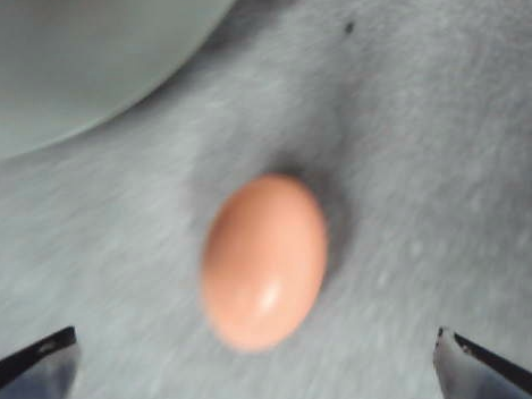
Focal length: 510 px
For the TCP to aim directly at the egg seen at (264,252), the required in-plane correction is 0.2 centimetres right and 0.9 centimetres up.
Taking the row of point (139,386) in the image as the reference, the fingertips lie above it.
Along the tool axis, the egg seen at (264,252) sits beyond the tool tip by 3.9 centimetres.
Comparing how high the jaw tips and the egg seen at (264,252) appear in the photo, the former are lower.
